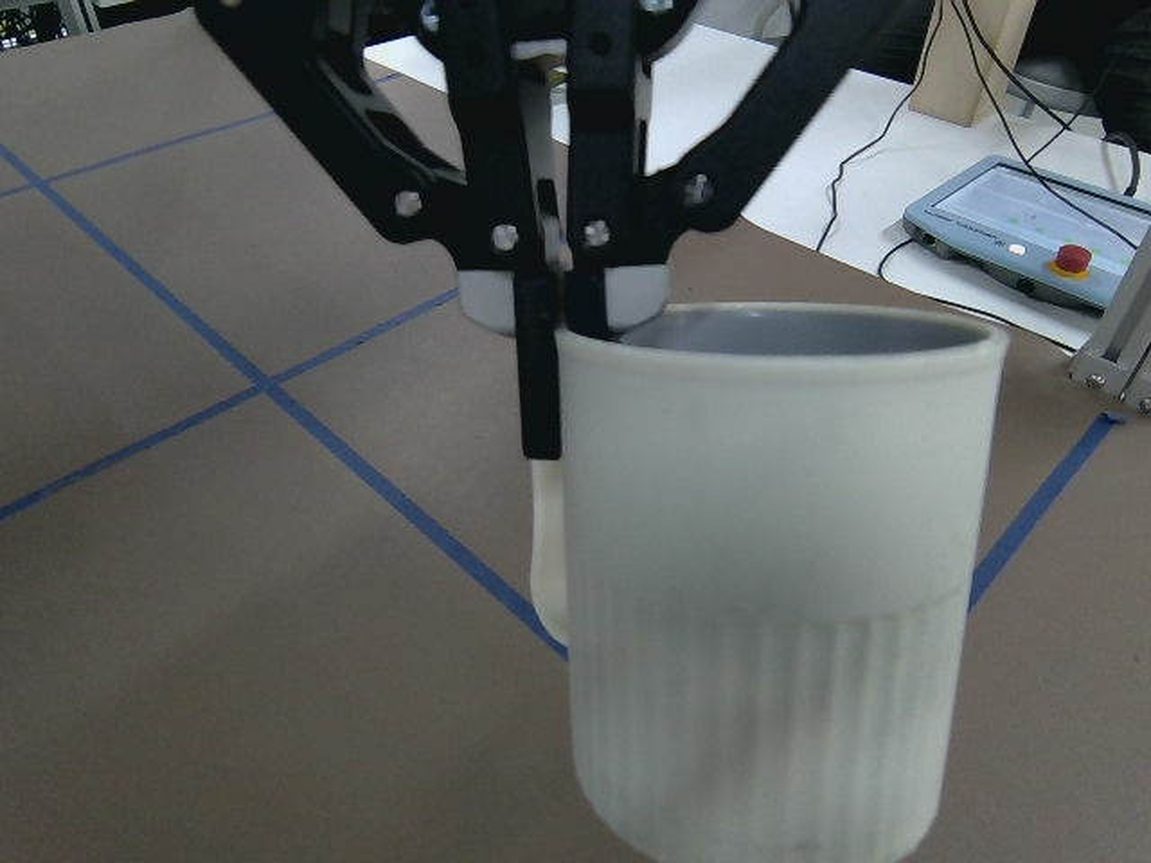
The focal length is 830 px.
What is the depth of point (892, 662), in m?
0.157
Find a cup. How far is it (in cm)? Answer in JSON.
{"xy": [777, 459], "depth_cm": 14.4}
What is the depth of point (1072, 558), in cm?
43.8
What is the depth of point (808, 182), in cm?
99.6
